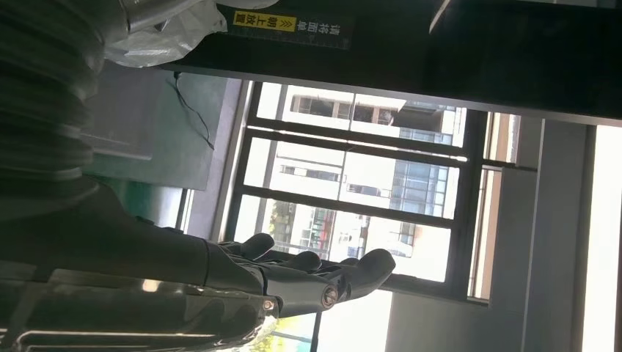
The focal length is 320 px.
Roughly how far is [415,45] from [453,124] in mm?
2493

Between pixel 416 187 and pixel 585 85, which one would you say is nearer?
pixel 585 85

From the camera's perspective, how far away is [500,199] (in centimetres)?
246.6

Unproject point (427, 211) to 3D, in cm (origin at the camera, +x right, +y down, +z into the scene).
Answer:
(98.5, 26.4, 264.8)

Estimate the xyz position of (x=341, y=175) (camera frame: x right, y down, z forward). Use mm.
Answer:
(285, -41, 2869)

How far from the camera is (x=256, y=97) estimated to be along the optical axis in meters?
3.099

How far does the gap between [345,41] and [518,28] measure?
0.792 feet

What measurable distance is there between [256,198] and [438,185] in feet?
5.343

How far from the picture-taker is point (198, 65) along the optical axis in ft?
1.644

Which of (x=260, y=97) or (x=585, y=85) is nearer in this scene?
(x=585, y=85)

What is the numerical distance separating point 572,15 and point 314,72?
36.6 cm

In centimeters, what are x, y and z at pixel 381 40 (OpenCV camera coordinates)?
(10.5, -20.6, 46.5)

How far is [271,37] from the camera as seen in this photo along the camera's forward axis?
49.5cm

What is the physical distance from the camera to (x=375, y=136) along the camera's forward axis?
9.301 feet

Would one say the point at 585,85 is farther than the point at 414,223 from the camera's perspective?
No

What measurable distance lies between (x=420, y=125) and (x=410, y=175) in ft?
1.473

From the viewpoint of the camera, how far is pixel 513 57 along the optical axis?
1.434ft

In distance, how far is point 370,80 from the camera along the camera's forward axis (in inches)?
18.21

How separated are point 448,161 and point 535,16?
2.367 metres

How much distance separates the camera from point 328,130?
2.935m

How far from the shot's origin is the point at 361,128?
2875 millimetres
